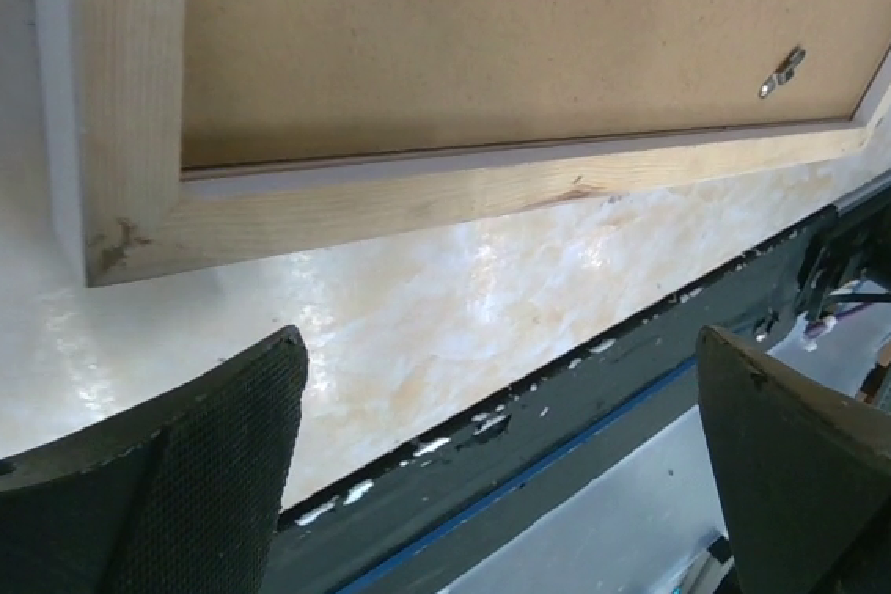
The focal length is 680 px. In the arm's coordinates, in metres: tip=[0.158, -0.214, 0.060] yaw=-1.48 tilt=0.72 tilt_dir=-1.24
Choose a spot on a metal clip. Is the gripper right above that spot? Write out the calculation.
Metal clip: at (783, 74)
Going straight down, the gripper lands at: (376, 233)
Offset right in the image ≈ 0.176 m
Offset up in the image ≈ -0.005 m (measured in the arm's xy plane; from this camera angle, the point appears above the landing spot)
Image right, in the arm's axes = (cos(yaw), sin(yaw)) = (cos(-1.48), sin(-1.48)) = (0.091, -0.996)
Image up, in the arm's axes = (-sin(yaw), cos(yaw)) = (0.996, 0.091)
Move = offset right × image right + offset up × image up = 0.176 × (0.091, -0.996) + (-0.005) × (0.996, 0.091) = (0.011, -0.176) m
Goal = tip + move = (0.158, -0.214) + (0.011, -0.176) = (0.169, -0.390) m
Distance to move = √(0.011² + (-0.176)²) = 0.176 m
Lined up (within 0.02 m)? 0.176 ≥ 0.02, so no
